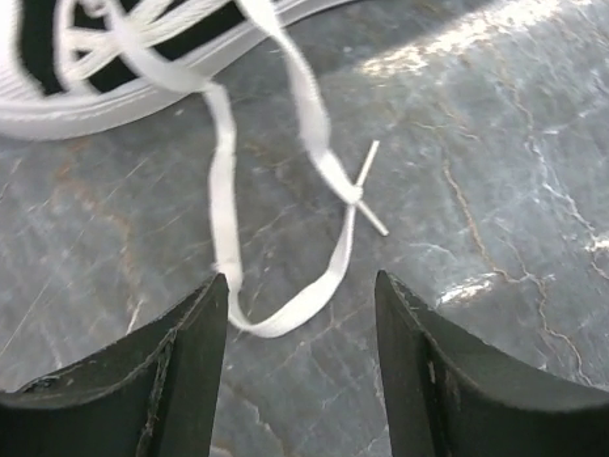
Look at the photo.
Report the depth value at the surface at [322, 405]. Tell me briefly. From the viewpoint of this photo, the surface at [322, 405] is 19.9 cm away.
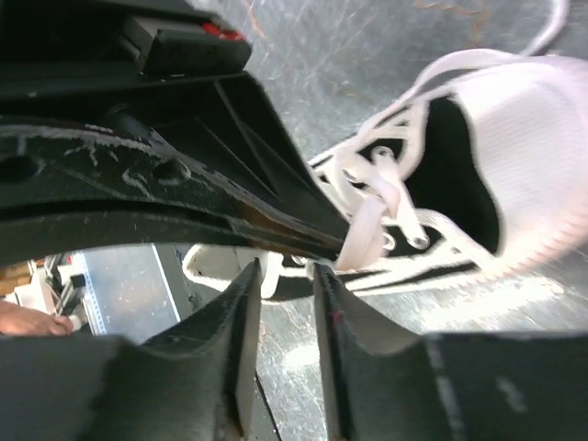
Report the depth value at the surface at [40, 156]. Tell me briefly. From the viewpoint of this photo, the surface at [40, 156] is 7.2 cm away.
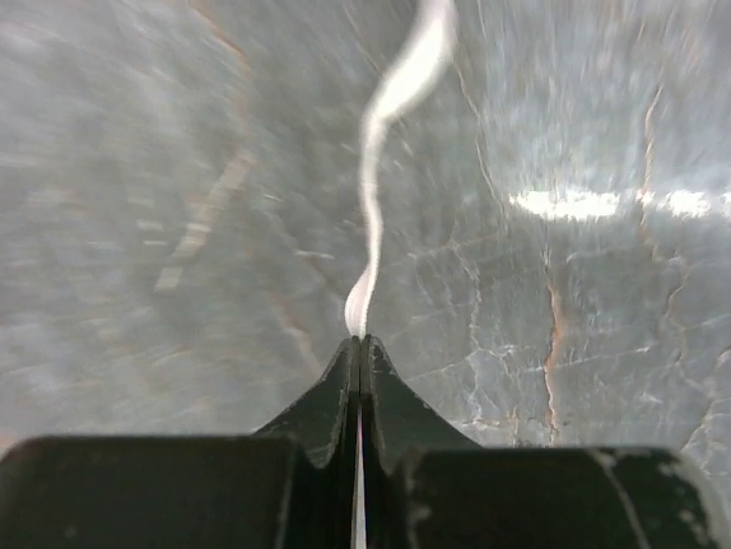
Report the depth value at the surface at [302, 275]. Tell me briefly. From the viewpoint of this photo, the surface at [302, 275] is 18.8 cm away.
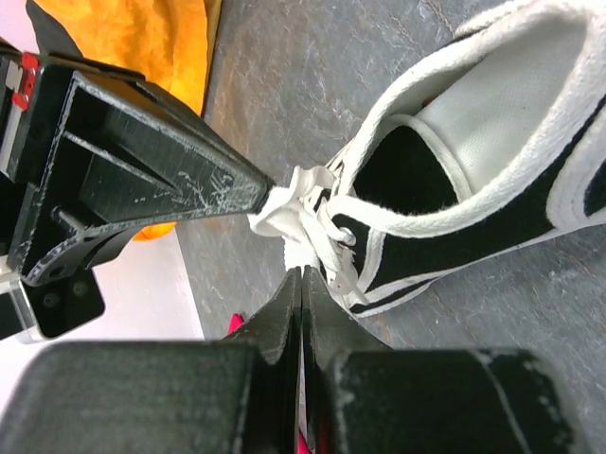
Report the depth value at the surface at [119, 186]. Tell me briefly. From the viewpoint of this photo, the surface at [119, 186] is 15.5 cm away.
